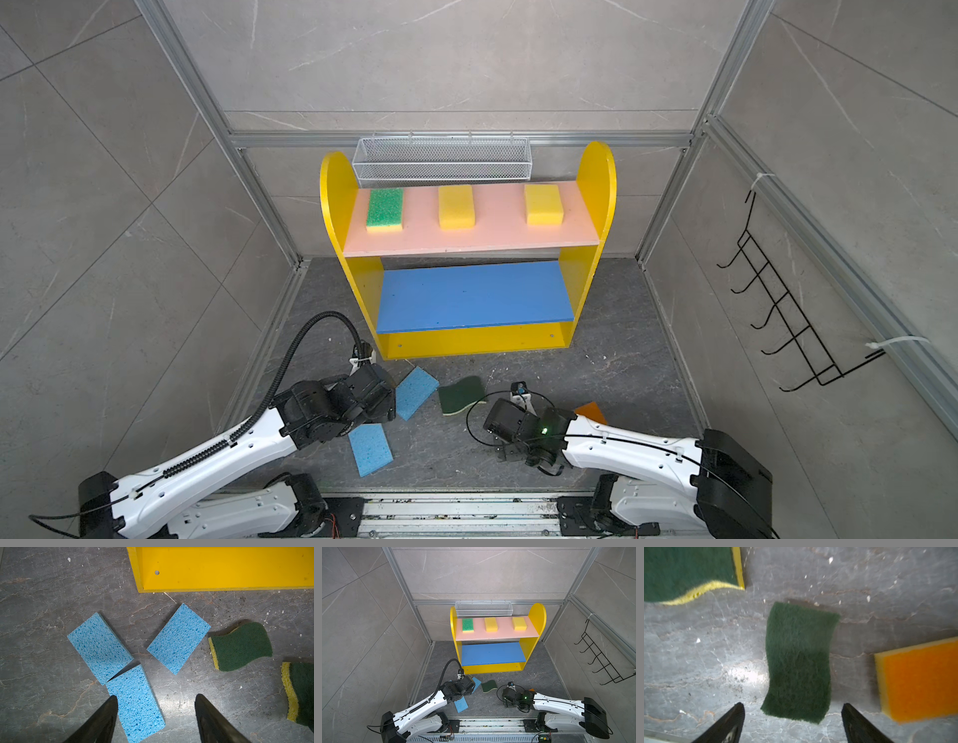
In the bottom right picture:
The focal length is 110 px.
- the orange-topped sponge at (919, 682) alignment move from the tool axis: Right by 5.0 in, up by 0.2 in.
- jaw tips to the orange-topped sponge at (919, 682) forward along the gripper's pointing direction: 1.0 in.
